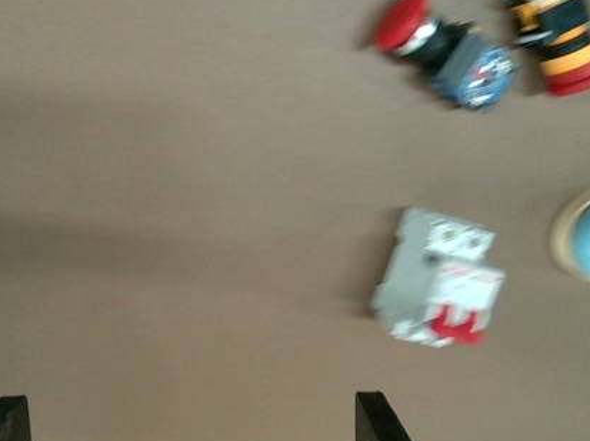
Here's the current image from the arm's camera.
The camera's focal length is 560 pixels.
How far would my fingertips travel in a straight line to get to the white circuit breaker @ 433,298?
195 mm.
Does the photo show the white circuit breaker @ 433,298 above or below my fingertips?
Above.
